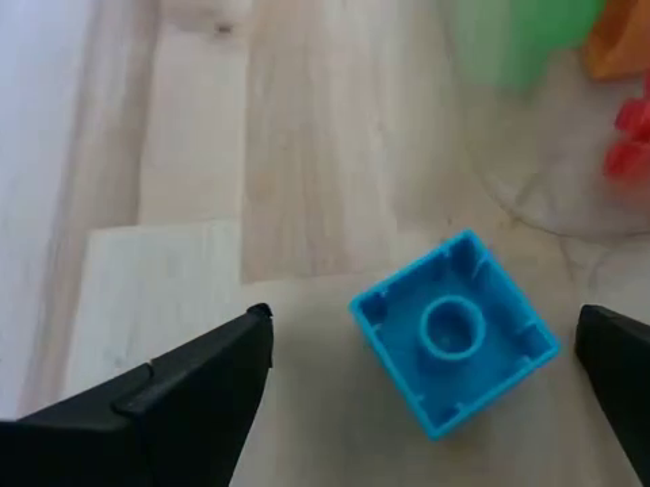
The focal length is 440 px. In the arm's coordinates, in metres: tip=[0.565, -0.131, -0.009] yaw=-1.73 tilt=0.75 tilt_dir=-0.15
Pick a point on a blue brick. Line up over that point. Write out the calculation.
Blue brick: at (455, 329)
Spot straight below the gripper: (429, 323)
Error right in the image ≈ 0.005 m
Error up in the image ≈ -0.004 m
Image right, in the arm's axes = (cos(yaw), sin(yaw)) = (cos(-1.73), sin(-1.73)) = (-0.159, -0.987)
Image up, in the arm's axes = (-sin(yaw), cos(yaw)) = (0.987, -0.159)
Move = error right × image right + error up × image up = 0.005 × (-0.159, -0.987) + (-0.004) × (0.987, -0.159) = (-0.005, -0.004) m
Target = tip + move = (0.565, -0.131) + (-0.005, -0.004) = (0.560, -0.135) m
Length of the move = √((-0.005)² + (-0.004)²) = 0.006 m
Already lined up (within 0.02 m)? 0.006 < 0.02, so yes
